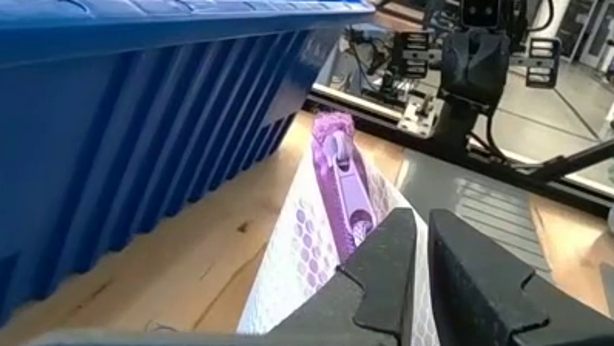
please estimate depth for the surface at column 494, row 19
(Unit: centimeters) Maybe 53.8 centimeters.
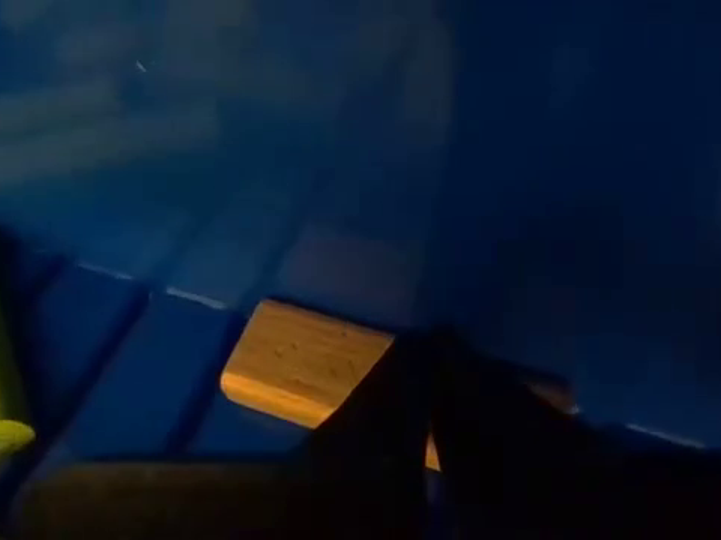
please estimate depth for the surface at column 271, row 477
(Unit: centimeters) Maybe 3.5 centimeters.
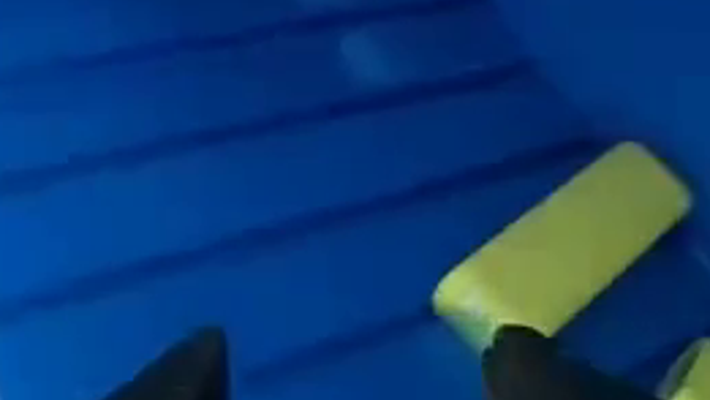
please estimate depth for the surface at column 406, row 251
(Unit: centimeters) Maybe 21.2 centimeters.
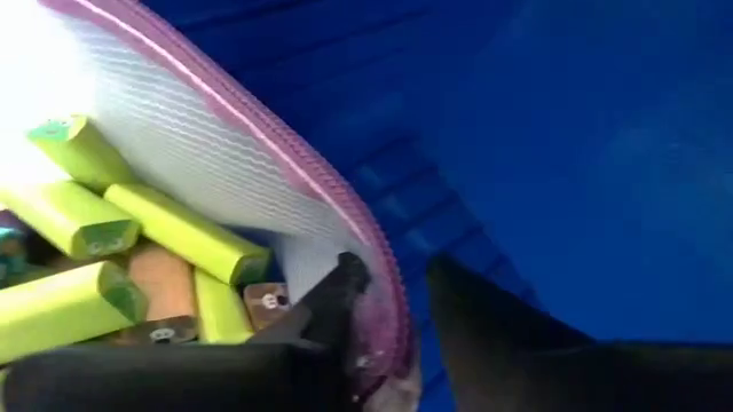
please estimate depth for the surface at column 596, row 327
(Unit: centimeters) Maybe 26.3 centimeters.
